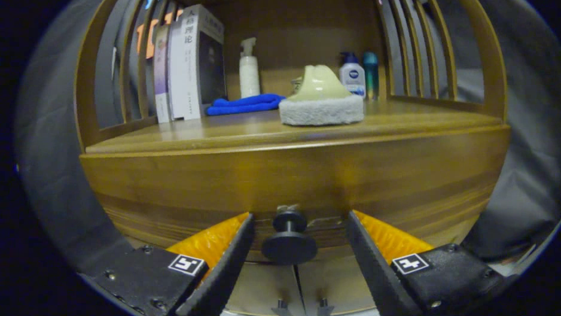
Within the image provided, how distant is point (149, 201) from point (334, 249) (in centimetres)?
18.7

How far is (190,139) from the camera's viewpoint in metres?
0.140

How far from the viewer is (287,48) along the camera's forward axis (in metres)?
0.409

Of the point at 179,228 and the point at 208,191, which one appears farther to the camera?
the point at 179,228

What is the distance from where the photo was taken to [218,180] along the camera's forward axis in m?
0.138

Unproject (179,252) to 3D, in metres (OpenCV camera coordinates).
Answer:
(-0.060, 0.064, 0.087)

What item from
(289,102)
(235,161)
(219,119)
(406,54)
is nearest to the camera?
(235,161)

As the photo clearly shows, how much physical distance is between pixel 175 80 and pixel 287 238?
0.354 m

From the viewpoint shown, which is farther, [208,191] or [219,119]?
[219,119]

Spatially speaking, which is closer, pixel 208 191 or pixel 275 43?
pixel 208 191

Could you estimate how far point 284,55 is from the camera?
0.418 m

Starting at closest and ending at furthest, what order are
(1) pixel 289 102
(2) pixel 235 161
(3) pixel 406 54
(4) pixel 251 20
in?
1. (2) pixel 235 161
2. (1) pixel 289 102
3. (3) pixel 406 54
4. (4) pixel 251 20

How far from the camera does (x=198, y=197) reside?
14.5 centimetres

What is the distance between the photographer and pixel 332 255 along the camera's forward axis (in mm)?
163

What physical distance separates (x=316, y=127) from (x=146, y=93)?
34.9cm

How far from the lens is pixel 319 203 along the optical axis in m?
0.140

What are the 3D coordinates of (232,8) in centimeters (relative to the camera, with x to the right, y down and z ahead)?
(-15.5, -46.4, 36.0)

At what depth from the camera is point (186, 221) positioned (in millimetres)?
157

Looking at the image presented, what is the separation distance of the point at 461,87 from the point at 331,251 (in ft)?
1.069

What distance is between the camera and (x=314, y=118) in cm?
14.3

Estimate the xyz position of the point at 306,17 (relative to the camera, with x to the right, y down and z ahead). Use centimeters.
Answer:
(5.5, -41.5, 36.7)

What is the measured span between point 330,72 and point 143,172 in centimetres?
19.7
